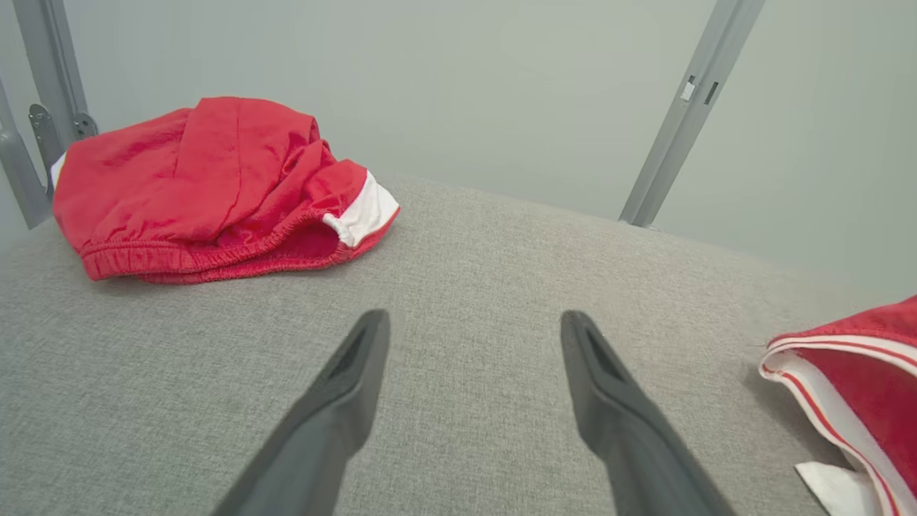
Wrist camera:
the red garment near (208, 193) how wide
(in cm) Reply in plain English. The estimated width of the red garment near (208, 193) is 21.0 cm.
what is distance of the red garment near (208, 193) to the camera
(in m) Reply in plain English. The distance between the lens and the red garment near (208, 193) is 0.285 m.
